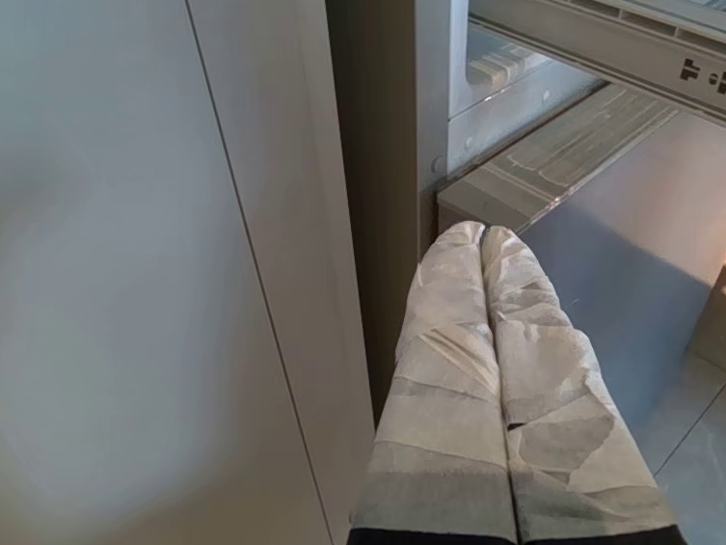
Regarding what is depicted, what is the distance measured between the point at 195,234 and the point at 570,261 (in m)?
0.263

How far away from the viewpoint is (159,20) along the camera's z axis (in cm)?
24.8

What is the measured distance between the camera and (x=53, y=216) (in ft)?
0.859

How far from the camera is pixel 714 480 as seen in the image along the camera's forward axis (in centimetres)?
105.3

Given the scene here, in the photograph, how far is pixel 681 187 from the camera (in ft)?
1.776

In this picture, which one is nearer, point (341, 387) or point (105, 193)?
point (105, 193)

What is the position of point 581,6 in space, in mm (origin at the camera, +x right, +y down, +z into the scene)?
(121, -148, 339)

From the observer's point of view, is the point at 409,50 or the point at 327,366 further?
the point at 327,366

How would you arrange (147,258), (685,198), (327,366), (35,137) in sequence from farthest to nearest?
1. (685,198)
2. (327,366)
3. (147,258)
4. (35,137)

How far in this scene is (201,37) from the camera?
26.3 centimetres

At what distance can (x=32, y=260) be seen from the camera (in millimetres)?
266

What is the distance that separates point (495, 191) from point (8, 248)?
0.856ft

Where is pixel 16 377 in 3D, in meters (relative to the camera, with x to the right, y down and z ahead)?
(-0.150, 0.046, 0.289)

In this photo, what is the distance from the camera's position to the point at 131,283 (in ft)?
1.000

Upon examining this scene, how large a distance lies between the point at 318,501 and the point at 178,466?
0.197m

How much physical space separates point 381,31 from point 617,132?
0.198 metres

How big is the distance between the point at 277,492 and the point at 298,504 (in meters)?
0.042

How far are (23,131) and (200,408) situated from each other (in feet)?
0.653

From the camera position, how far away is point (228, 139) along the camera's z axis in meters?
0.298

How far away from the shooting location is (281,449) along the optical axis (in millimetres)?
474

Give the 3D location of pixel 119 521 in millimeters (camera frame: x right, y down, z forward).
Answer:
(-145, 149, 388)

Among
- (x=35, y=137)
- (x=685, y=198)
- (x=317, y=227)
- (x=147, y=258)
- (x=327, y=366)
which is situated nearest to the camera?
(x=35, y=137)

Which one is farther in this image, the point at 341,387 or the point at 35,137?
the point at 341,387
